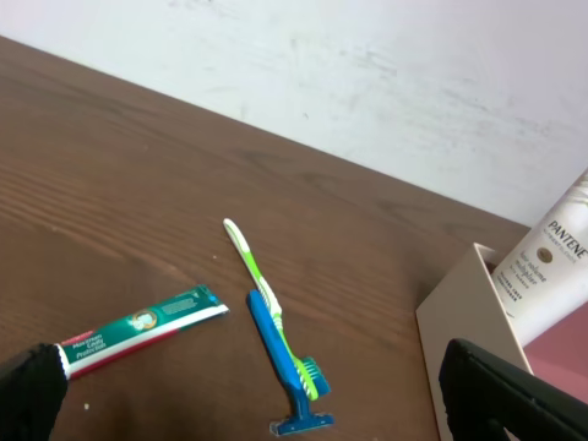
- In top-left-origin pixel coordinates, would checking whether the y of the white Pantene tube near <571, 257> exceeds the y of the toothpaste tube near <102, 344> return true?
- No
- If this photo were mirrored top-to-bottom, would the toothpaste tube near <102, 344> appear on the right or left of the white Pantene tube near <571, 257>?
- Left
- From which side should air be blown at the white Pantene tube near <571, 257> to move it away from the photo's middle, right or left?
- Left
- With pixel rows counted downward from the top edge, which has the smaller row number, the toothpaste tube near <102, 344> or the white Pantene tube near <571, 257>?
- The white Pantene tube
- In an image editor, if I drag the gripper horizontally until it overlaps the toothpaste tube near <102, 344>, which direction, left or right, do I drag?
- Left
